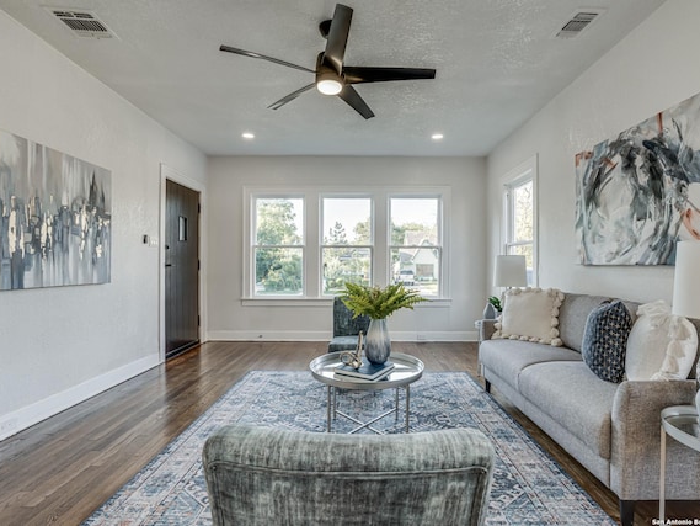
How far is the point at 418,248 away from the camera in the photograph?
5.78 m

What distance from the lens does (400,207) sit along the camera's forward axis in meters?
5.81

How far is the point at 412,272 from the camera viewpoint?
228 inches

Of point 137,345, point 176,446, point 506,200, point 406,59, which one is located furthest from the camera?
point 506,200

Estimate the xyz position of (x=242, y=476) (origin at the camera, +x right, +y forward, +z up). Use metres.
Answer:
(-0.18, 0.69, -0.36)

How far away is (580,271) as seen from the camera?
10.8ft

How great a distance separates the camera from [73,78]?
3.25m

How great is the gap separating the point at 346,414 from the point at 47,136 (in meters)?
3.00

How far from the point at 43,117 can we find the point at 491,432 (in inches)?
152

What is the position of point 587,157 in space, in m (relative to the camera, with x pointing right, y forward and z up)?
(1.89, 3.10, 0.84)

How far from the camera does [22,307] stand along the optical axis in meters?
2.79

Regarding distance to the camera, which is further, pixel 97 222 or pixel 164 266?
pixel 164 266

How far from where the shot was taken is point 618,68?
275 centimetres

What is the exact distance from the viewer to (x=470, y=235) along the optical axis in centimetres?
572

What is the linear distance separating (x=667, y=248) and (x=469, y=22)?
1.86m

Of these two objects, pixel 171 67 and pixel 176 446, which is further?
pixel 171 67

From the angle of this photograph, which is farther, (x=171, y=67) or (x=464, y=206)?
(x=464, y=206)

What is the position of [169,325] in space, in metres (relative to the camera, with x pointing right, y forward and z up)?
(-2.16, 4.86, -0.75)

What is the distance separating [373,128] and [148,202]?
103 inches

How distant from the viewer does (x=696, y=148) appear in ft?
6.85

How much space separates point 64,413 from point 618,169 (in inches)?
174

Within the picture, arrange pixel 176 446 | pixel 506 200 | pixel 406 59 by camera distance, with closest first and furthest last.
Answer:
pixel 176 446 < pixel 406 59 < pixel 506 200

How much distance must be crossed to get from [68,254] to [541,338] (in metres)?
3.79
